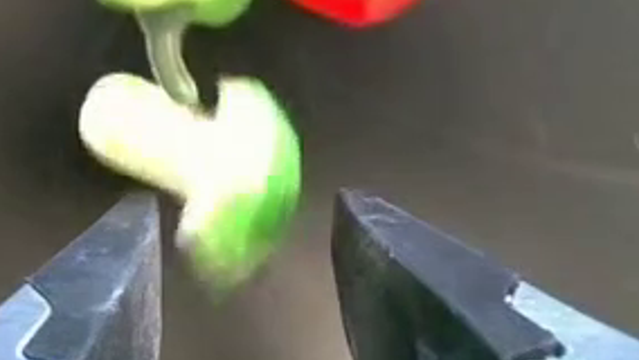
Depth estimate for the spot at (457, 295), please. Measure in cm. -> Around 7.7 cm.
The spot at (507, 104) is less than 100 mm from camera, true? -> No.
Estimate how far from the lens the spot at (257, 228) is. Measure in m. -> Its depth is about 0.111 m.
